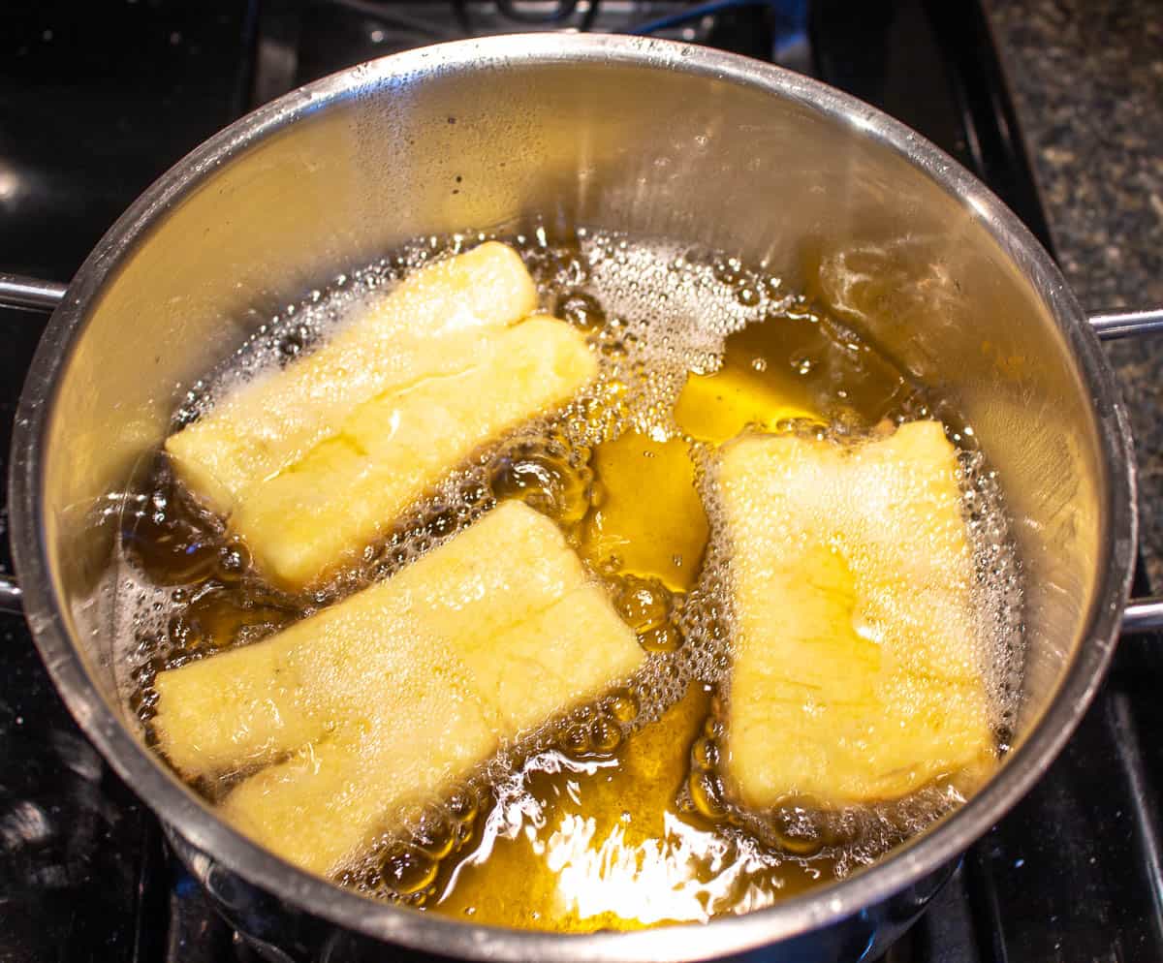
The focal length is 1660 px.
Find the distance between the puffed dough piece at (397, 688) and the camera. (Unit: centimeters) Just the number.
34.8

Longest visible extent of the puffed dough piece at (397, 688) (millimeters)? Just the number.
95

